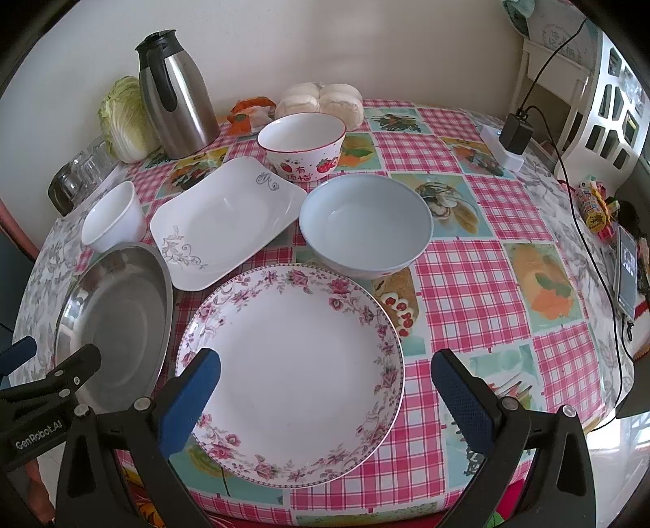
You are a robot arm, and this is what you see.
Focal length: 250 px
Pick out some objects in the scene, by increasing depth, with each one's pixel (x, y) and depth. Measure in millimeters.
white floral plate: [310, 384]; 185 mm
small white bowl: [365, 226]; 233 mm
white floral plate: [202, 234]; 270 mm
white power strip: [508, 160]; 307 mm
small white bowl: [302, 147]; 334 mm
orange plastic bag: [248, 117]; 360 mm

